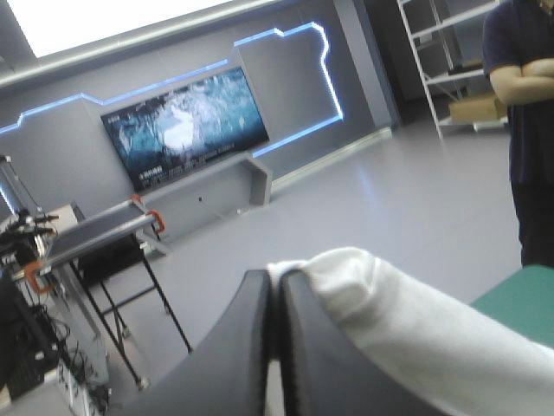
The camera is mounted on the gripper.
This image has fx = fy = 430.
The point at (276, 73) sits 5.05m from the camera.
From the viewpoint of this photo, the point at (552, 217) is 1.16m away.
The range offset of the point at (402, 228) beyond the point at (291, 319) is 3.22m.
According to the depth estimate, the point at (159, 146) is 4.63m from the camera.
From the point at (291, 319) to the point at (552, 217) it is 1.31m.
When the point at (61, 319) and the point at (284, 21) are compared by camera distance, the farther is the point at (284, 21).
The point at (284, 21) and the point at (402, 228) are 2.97m apart.
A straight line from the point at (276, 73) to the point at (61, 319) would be 3.48m long.
